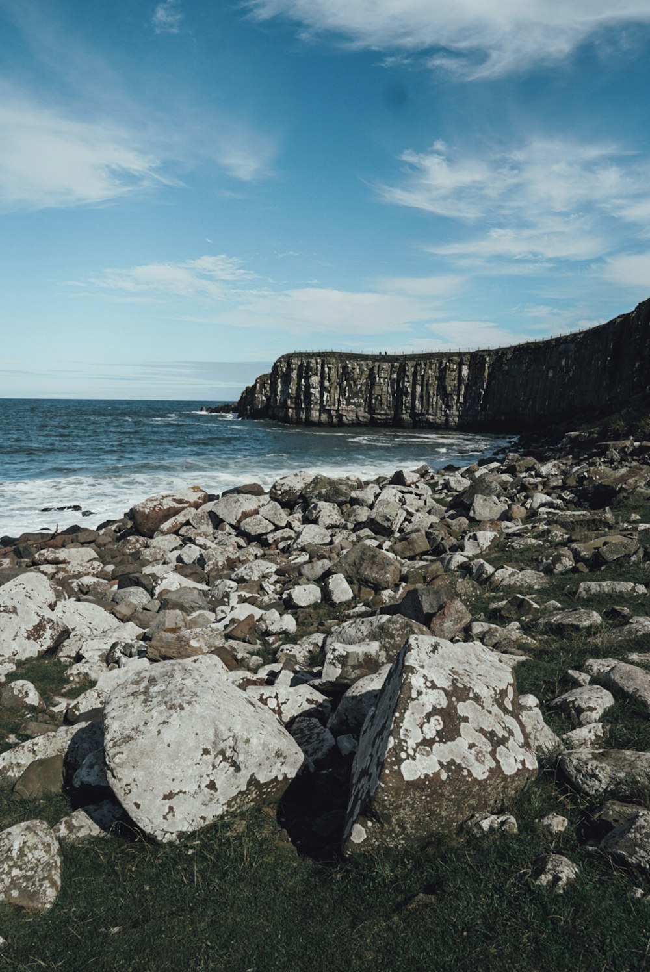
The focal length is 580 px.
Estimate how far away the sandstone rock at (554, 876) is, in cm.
421.5
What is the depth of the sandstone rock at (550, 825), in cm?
473.0
